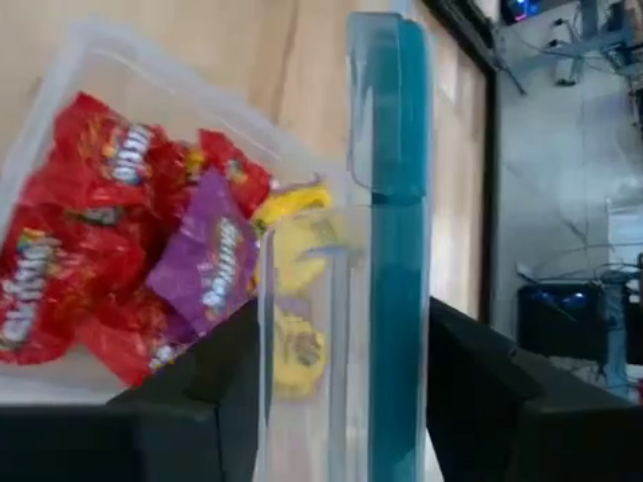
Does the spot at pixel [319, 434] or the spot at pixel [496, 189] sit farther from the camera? The spot at pixel [496, 189].
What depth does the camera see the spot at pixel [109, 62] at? Approx. 264mm.
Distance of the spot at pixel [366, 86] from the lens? Approx. 81mm.
